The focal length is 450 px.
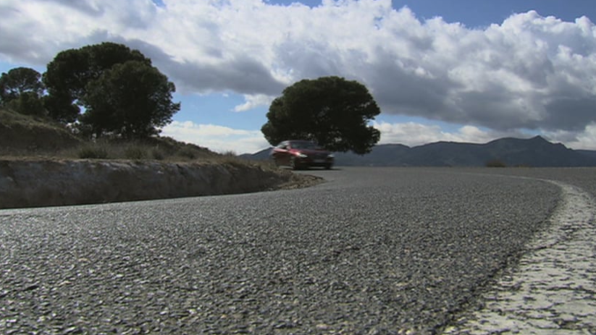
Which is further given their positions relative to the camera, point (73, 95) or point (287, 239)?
point (73, 95)

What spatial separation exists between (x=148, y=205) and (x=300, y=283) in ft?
12.8

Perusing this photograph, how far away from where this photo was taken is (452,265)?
6.43ft

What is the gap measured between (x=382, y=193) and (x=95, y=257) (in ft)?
13.0

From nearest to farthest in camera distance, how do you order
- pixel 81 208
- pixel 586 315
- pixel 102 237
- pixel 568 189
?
pixel 586 315, pixel 102 237, pixel 81 208, pixel 568 189

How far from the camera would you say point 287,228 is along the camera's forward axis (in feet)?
9.76

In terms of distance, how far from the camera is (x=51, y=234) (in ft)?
9.74

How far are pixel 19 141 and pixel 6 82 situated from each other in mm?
35480

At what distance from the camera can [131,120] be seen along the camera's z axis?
32.0 metres

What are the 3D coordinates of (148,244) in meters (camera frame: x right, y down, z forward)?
(-0.85, 0.43, 2.53)

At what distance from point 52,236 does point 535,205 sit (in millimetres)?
3926

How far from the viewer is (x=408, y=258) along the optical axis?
2086 mm

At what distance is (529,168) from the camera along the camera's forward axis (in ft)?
55.7

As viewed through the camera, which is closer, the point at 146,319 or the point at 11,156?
the point at 146,319

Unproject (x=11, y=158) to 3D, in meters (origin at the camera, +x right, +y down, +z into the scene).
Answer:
(-5.37, -0.17, 8.47)

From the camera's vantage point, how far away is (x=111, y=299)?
1566 millimetres

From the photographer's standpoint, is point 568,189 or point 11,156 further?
point 11,156

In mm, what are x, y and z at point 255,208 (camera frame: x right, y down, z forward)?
(-397, 392, 4235)

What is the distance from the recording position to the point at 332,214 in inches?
144

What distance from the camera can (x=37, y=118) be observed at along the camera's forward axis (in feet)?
91.3

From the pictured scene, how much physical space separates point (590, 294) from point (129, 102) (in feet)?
109

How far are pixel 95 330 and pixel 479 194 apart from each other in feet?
15.9

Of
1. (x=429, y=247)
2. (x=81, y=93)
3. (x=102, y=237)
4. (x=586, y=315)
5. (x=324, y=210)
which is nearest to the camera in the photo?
(x=586, y=315)
